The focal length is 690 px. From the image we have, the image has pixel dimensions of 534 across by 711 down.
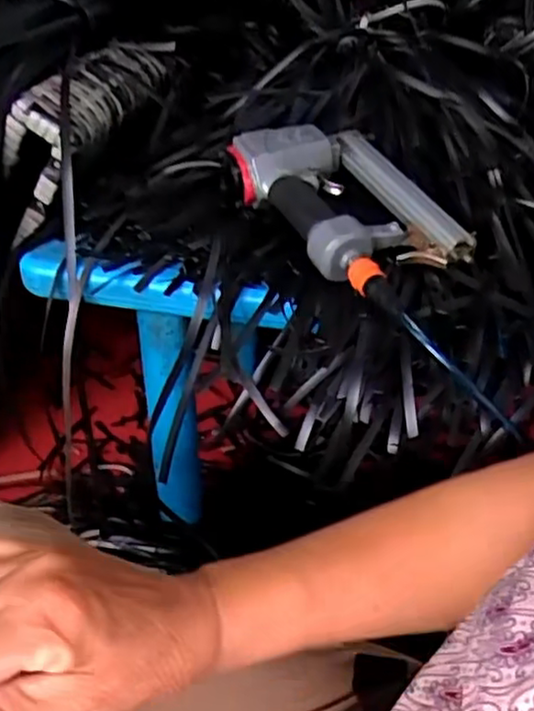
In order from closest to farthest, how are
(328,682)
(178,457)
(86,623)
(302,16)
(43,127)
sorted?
1. (86,623)
2. (328,682)
3. (43,127)
4. (178,457)
5. (302,16)

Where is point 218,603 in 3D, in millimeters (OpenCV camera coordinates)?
(-22, 115, 308)

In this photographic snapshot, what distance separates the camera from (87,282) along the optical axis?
0.68 meters

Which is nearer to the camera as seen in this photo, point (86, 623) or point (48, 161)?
point (86, 623)

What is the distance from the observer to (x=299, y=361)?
609mm

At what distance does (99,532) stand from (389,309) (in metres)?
0.60

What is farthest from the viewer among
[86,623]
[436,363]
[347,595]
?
[436,363]

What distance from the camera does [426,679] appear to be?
24.7cm

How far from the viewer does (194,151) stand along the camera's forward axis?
2.717 ft

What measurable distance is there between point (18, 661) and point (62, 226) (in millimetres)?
512

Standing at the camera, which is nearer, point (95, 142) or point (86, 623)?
point (86, 623)

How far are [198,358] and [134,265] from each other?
0.350 feet

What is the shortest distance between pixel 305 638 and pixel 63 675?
0.11 metres

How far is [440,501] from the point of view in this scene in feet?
1.16

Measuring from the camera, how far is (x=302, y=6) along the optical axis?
1060 millimetres

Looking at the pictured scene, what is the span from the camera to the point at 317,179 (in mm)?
717

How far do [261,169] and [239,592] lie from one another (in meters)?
0.49

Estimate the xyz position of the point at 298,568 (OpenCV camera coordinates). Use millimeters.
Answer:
(16, 104, 326)

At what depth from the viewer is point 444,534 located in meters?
0.34

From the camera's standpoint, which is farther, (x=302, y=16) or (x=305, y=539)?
(x=302, y=16)

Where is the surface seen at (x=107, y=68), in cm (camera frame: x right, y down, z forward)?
(-16.8, -30.2, 77.2)

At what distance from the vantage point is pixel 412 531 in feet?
1.11

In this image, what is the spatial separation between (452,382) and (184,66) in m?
0.56
